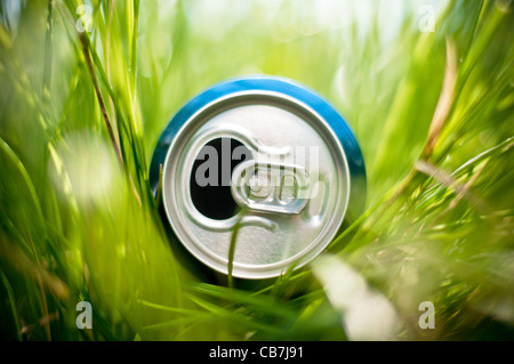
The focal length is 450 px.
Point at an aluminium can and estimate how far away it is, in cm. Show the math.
Position in the image: (257, 175)
Opposite edges: (150, 182), (364, 170)
Size in pixels = sqrt((364 - 150)^2 + (182 - 170)^2) = 214 px
Real size ≈ 6.3 cm
Depth = focal length * real size / size in pixels = 450 * 6.3 / 214 = 13.2 cm
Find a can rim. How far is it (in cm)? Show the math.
Position in the image: (308, 107)
Opposite edges: (222, 85), (322, 249)
Size in pixels = sqrt((322 - 222)^2 + (249 - 85)^2) = 192 px
Real size ≈ 5.6 cm
Depth = focal length * real size / size in pixels = 450 * 5.6 / 192 = 13.1 cm
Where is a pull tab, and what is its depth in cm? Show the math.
Position in the image: (270, 187)
Opposite edges: (232, 182), (308, 191)
Size in pixels = sqrt((308 - 232)^2 + (191 - 182)^2) = 77 px
Real size ≈ 2.2 cm
Depth = focal length * real size / size in pixels = 450 * 2.2 / 77 = 12.9 cm
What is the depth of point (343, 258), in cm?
12.8
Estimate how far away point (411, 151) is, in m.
0.140
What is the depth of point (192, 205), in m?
0.132
